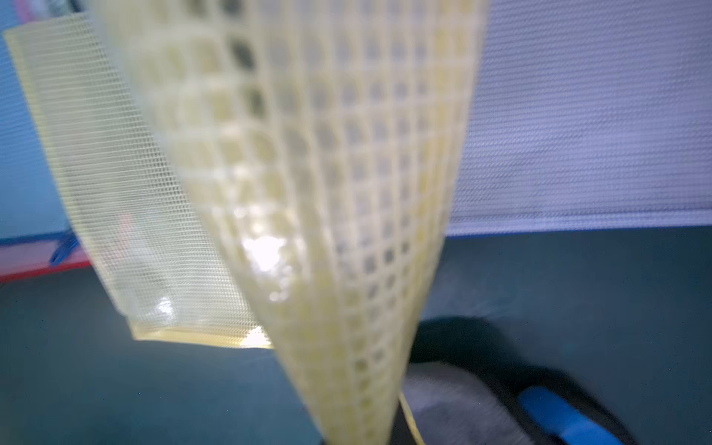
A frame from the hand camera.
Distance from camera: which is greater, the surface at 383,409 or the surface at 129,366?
surface at 129,366
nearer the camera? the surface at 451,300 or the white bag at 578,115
white bag at 578,115
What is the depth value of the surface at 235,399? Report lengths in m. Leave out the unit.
0.254
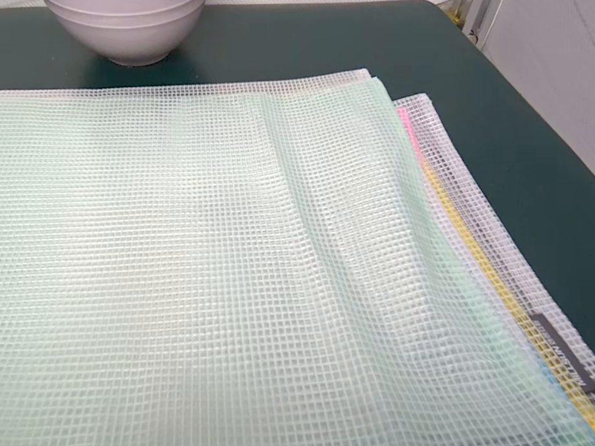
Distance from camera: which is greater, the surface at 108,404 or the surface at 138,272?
surface at 138,272
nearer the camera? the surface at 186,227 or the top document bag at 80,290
top document bag at 80,290
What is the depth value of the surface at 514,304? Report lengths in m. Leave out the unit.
0.221
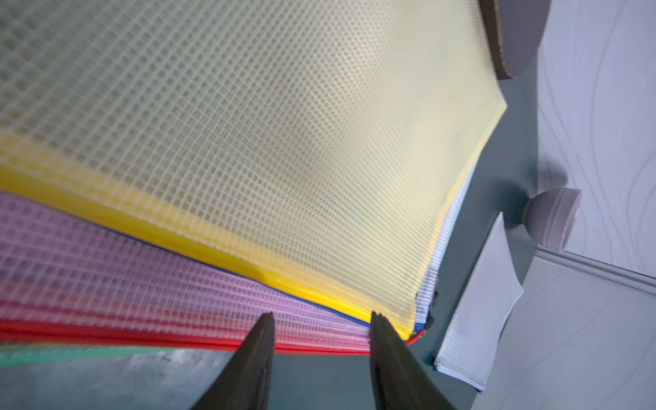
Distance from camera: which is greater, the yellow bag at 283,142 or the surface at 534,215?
surface at 534,215
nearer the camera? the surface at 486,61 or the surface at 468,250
surface at 486,61
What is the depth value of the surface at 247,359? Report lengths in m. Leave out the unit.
0.070
